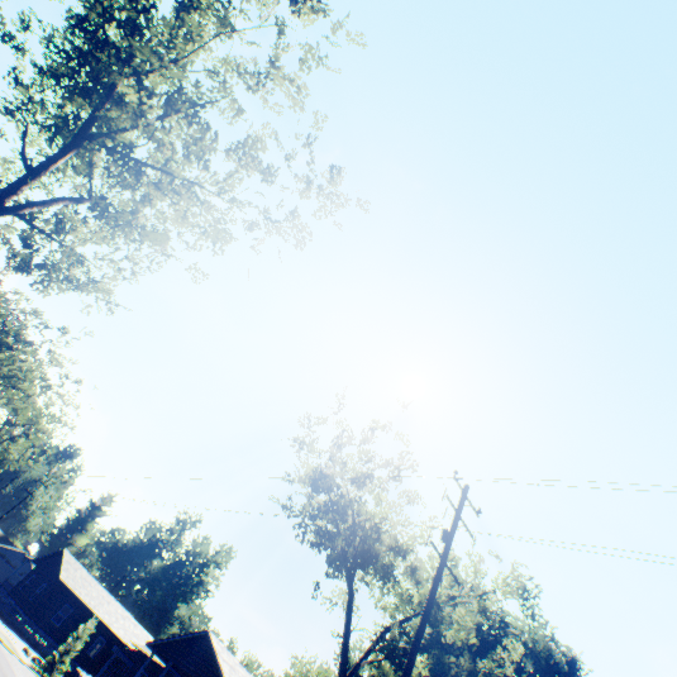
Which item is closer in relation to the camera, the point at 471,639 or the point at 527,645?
the point at 471,639

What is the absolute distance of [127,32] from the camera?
15109 mm

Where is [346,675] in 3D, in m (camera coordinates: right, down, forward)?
(0.33, 15.95, 19.98)

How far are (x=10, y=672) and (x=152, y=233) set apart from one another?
20.9 m

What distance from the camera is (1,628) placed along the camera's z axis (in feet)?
95.1

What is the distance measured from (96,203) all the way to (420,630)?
894 inches

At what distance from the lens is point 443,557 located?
43.0 feet

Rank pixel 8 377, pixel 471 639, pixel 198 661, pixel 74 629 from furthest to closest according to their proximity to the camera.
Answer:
pixel 8 377 → pixel 74 629 → pixel 198 661 → pixel 471 639

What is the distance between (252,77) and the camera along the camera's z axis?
15.5 meters

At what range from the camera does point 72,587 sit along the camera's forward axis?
40.1m

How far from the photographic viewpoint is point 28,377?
162ft

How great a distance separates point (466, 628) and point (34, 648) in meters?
37.6

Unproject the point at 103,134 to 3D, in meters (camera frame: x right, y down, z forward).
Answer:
(-8.68, -7.54, 14.47)

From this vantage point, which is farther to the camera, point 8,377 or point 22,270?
point 8,377

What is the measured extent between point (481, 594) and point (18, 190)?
1168 inches

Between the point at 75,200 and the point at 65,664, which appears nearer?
the point at 75,200

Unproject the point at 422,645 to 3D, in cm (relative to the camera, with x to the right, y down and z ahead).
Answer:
(740, 2731, 3747)

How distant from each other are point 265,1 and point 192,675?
3502cm

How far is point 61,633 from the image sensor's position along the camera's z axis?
130 feet

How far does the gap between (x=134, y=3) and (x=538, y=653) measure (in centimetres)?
5561

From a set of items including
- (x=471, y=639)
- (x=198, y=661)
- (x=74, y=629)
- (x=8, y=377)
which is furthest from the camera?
(x=8, y=377)

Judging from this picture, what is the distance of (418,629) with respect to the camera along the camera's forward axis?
11613 millimetres

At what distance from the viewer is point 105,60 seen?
14.0 m
